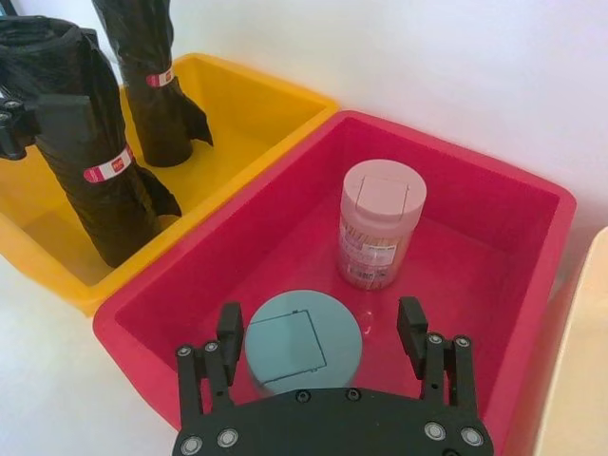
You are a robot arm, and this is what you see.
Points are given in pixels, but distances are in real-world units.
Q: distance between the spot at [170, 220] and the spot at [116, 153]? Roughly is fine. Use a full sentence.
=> The straight-line distance between the spot at [170, 220] and the spot at [116, 153] is 10 centimetres.
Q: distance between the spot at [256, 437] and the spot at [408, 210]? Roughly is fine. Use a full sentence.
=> The straight-line distance between the spot at [256, 437] and the spot at [408, 210] is 15 centimetres.
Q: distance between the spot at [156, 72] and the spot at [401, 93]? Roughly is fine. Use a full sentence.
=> The straight-line distance between the spot at [156, 72] and the spot at [401, 93] is 19 centimetres.
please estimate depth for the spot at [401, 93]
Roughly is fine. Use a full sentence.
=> The camera sees the spot at [401, 93] at a depth of 29 centimetres.
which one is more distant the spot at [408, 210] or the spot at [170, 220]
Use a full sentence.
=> In terms of distance to the camera, between the spot at [408, 210] and the spot at [170, 220] the larger belongs to the spot at [170, 220].
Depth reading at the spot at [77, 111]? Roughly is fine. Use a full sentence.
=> Seen from the camera, the spot at [77, 111] lies at a depth of 17 centimetres.
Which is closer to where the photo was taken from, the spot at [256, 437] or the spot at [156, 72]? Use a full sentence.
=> Of the spot at [256, 437] and the spot at [156, 72], the lower depth value goes to the spot at [256, 437].
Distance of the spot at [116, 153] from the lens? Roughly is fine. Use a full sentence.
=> The distance between the lens and the spot at [116, 153] is 21 centimetres.
